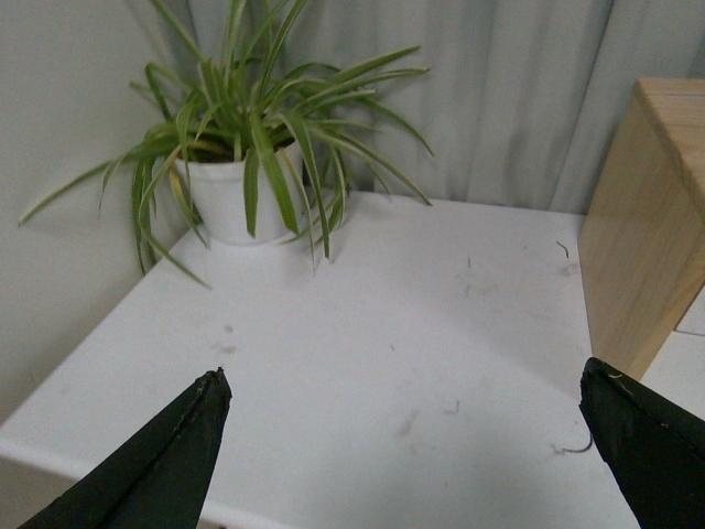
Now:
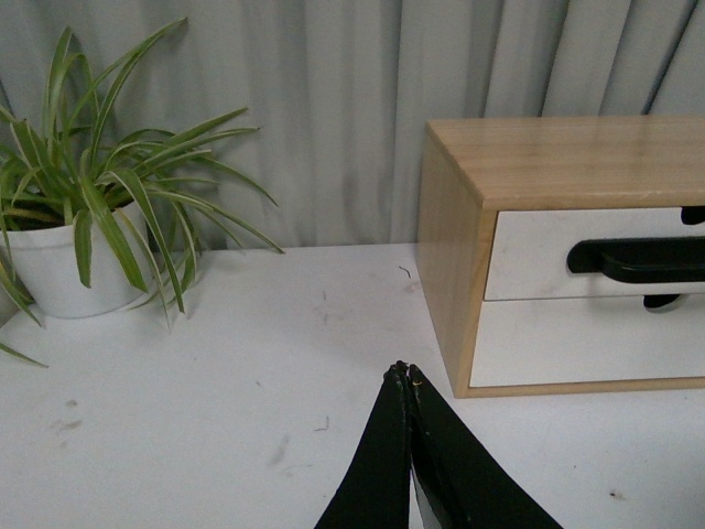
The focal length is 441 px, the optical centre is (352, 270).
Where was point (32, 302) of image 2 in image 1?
[200, 223]
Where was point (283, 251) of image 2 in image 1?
[430, 203]
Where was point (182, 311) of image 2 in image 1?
[327, 255]
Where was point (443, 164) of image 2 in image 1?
[653, 146]
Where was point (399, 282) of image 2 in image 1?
[554, 260]
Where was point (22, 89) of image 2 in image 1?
[206, 17]
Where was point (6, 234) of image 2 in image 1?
[187, 164]
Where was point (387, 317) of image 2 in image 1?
[535, 301]
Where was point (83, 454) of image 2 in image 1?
[235, 380]
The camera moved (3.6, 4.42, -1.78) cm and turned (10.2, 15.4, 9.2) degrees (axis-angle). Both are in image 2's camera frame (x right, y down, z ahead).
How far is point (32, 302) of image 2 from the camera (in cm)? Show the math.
Same point in image 1: (200, 223)
Lens distortion: small
Corrected for the turn = (200, 223) rotated by (-10.2, -15.4, -9.2) degrees = (50, 340)
Shift in y = 340 - 302 = 38 px
Pixels from centre = 340 - 270 = 70 px
Depth = (focal length * move down - pixels from centre * move ahead) / shift = (441 * 4.42 - 70 * (-1.78)) / 38 = (1949.22 - (-124.6)) / 38 = 2073.82 / 38 = 54.6 cm
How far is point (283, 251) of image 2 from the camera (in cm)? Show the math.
Same point in image 1: (430, 203)
Lens distortion: small
Corrected for the turn = (430, 203) rotated by (-10.2, -15.4, -9.2) degrees = (305, 281)
Shift in y = 281 - 251 = 30 px
Pixels from centre = 281 - 270 = 11 px
Depth = (focal length * move down - pixels from centre * move ahead) / shift = (441 * 4.42 - 11 * (-1.78)) / 30 = (1949.22 - (-19.58)) / 30 = 1968.8 / 30 = 65.6 cm
